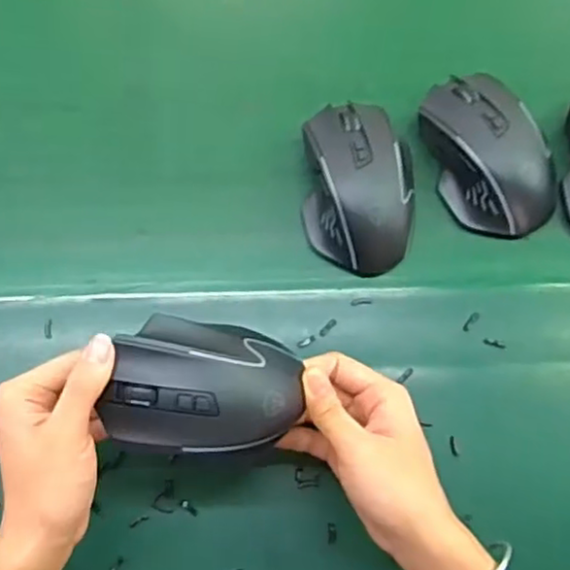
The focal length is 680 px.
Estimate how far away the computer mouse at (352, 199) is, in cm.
45.9
